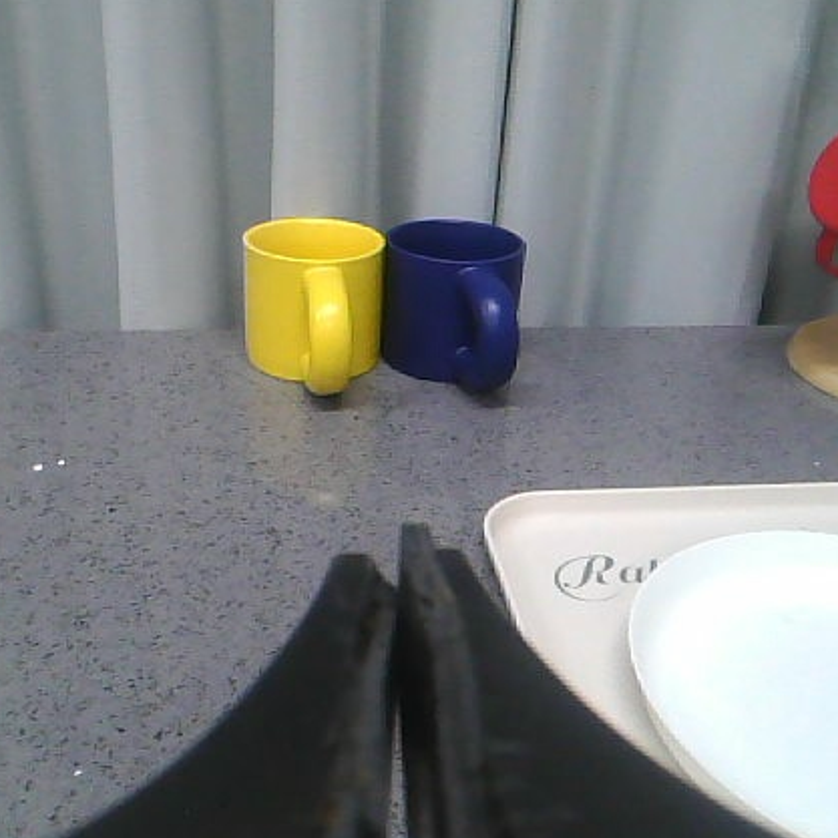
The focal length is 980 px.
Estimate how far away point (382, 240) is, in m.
0.617
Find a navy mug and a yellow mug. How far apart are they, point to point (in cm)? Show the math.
Navy mug: at (453, 272), depth ≈ 57.9 cm
Yellow mug: at (314, 268), depth ≈ 57.5 cm
Gap in the image plane ≈ 8.1 cm
Depth gap = 57.9 - 57.5 = 0.4 cm
Distance = sqrt(gap in the image plane^2 + depth gap^2) = sqrt(8.1^2 + 0.4^2) = 8.1 cm
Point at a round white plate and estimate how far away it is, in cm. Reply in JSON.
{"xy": [836, 680], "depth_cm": 38.6}
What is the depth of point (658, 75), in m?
0.648
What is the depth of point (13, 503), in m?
0.479
